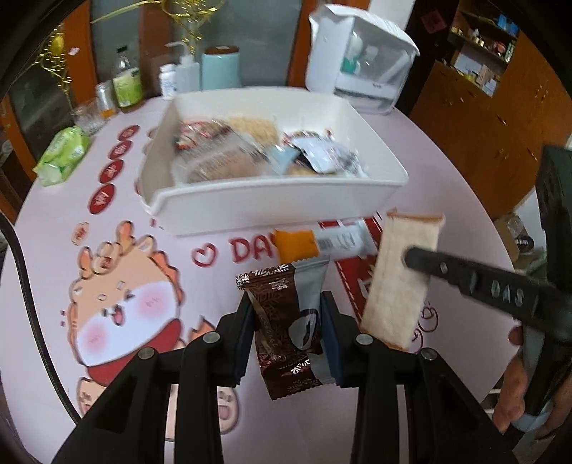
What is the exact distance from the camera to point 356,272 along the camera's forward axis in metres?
0.25

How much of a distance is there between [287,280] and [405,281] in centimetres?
10.3

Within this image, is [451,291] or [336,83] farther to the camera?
[336,83]

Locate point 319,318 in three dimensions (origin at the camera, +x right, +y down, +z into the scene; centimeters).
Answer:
(1.8, 3.9, 10.8)

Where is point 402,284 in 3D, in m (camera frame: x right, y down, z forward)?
(0.092, 0.033, 0.152)

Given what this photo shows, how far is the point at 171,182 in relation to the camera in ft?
0.88

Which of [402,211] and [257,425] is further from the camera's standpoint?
[402,211]

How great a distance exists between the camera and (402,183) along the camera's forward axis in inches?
9.02

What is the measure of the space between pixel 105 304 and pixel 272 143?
33.3cm

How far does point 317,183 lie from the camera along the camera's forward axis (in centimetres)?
20.6

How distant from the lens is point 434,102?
1351 mm

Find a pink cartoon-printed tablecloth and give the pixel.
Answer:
(54, 257)

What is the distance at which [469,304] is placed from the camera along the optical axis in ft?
0.83

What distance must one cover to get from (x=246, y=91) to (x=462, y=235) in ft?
1.57

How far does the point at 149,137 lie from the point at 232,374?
44.8cm

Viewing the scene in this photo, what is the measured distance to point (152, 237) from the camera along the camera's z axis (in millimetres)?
236

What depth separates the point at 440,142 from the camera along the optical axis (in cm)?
144.5

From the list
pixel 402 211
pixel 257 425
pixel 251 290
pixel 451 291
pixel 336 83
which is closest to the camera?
pixel 251 290

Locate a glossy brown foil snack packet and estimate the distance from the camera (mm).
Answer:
(286, 321), 106 mm
